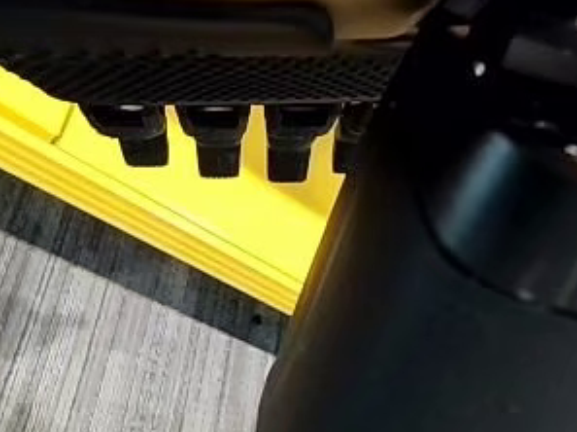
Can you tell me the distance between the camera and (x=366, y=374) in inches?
3.11

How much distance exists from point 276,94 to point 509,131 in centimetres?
4.1

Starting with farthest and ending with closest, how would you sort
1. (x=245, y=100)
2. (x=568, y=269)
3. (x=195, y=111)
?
(x=195, y=111) > (x=245, y=100) > (x=568, y=269)

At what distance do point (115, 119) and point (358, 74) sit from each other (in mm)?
56

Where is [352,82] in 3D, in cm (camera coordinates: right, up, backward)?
(0.9, 2.0, -8.9)

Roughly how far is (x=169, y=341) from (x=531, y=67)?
24.21 inches

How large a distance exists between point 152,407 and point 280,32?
0.59m

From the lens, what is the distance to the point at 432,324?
7.4 centimetres

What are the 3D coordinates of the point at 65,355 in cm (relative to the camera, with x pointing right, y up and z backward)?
(-21.7, -13.5, -55.5)

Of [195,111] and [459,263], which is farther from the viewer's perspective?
[195,111]

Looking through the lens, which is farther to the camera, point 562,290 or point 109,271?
point 109,271

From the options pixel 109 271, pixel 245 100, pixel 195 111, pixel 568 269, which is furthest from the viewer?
pixel 109 271

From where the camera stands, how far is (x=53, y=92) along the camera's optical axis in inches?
3.54

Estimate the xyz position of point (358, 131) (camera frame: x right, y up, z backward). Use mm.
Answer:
(13, 17, -117)

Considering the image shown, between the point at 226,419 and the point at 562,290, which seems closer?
the point at 562,290

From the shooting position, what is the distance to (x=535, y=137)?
2.54 inches

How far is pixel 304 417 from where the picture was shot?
3.41 inches

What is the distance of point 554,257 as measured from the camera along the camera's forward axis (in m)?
0.07

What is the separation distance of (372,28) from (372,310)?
35mm

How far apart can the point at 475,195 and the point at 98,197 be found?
396 mm

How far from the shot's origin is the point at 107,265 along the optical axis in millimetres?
621

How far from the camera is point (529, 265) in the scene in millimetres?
68

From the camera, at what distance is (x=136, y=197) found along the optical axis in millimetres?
428
